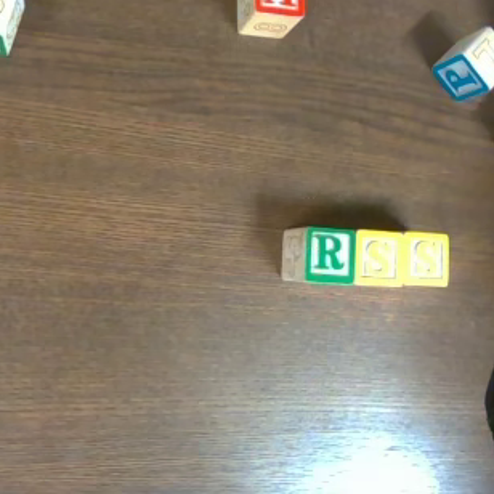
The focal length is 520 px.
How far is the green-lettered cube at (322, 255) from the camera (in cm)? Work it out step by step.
Actual size ~ 4.0 cm
Edges: (282, 253), (354, 257)
Apparent size = sqrt((354 - 282)**2 + (257 - 253)**2) = 72 px
Depth = focal length * actual size / apparent size = 520 * 4.0 / 72 = 28.9 cm
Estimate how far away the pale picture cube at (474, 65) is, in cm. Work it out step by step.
Actual size ~ 3.6 cm
Edges: (456, 43), (493, 88)
Apparent size = sqrt((493 - 456)**2 + (88 - 43)**2) = 58 px
Depth = focal length * actual size / apparent size = 520 * 3.6 / 58 = 32.3 cm
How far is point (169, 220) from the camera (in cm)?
29.4
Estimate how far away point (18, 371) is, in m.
0.27
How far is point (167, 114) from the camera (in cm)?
29.9
